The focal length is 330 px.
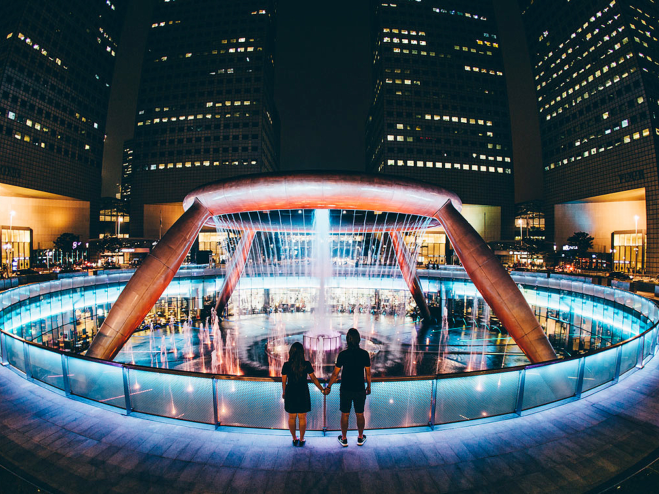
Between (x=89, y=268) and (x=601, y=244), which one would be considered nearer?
(x=89, y=268)

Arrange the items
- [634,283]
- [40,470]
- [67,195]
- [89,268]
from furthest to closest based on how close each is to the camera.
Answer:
1. [67,195]
2. [89,268]
3. [634,283]
4. [40,470]

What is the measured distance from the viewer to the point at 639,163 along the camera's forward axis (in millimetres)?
51197

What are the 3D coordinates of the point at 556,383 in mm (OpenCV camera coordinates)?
(4286, 2585, 6272)

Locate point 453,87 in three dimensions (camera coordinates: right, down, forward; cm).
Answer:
(2940, -3790, 7824)

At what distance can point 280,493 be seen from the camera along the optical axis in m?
3.88

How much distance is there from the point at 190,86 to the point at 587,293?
84607mm

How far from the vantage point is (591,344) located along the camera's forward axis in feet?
56.7

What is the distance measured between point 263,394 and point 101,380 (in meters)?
3.29

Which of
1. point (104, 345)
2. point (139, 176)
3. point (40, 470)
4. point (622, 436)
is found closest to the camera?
point (40, 470)

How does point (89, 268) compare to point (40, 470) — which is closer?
point (40, 470)

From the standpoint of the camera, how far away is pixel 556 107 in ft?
226

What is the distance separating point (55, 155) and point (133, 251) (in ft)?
68.2

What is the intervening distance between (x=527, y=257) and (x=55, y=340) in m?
72.8

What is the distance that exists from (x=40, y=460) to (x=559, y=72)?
91.0 metres

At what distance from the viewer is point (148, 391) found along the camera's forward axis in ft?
18.4

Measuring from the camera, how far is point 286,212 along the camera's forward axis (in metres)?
16.0

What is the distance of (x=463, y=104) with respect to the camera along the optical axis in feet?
256

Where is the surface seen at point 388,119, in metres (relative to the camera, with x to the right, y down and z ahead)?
(13.51, -29.71, 76.07)

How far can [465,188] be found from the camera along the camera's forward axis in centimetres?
7622

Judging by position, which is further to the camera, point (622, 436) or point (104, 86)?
point (104, 86)

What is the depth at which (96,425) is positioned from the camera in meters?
5.44

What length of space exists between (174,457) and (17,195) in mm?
73878
